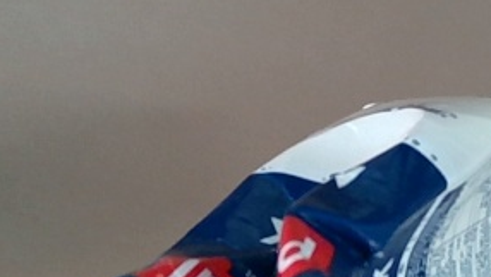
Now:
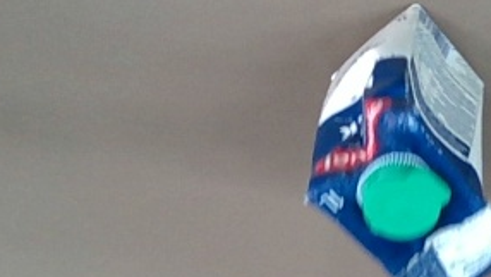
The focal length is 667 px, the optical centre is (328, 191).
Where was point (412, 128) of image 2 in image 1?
moved
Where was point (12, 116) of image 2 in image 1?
[32, 269]
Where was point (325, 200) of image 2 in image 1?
moved
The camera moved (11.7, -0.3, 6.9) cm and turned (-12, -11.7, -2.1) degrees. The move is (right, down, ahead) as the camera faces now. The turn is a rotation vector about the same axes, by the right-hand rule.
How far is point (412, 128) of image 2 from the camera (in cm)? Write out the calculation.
Match in image 1: it moved, so can't triangulate
Depth by eye ≈ 24.9 cm
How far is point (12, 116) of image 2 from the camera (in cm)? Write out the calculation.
Match in image 1: (32, 269)
Lens distortion: small
Without the rotation = (32, 269) rotated by (12, 11.7, 2.1) degrees = (184, 120)
Disparity in x = 184 - 12 = 172 px
Pixels from centre = 184 - 328 = -144 px
Depth = (focal length * move right - pixels from centre * move ahead) / disparity = (667 * 11.7 - (-144) * 6.9) / 172 = (7803.9 - (-993.6)) / 172 = 8797.5 / 172 = 51.1 cm
